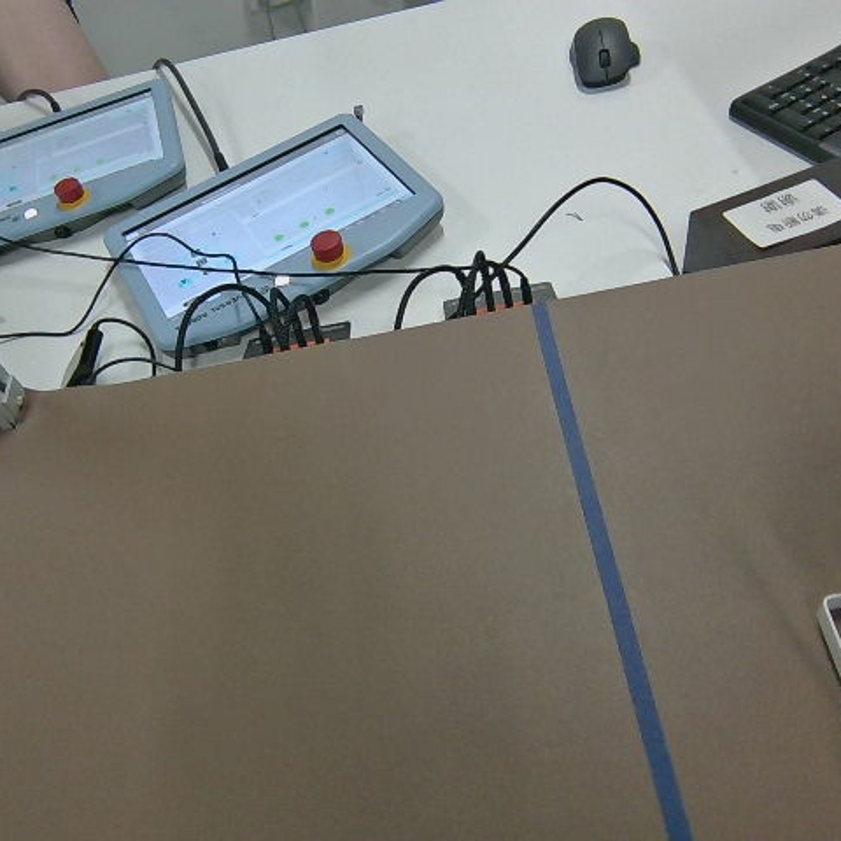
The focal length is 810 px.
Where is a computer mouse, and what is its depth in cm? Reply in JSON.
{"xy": [605, 53], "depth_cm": 86.5}
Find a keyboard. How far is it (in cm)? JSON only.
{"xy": [819, 109], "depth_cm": 75.4}
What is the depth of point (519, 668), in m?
0.40
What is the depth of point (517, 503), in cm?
45.8
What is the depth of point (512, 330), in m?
0.54
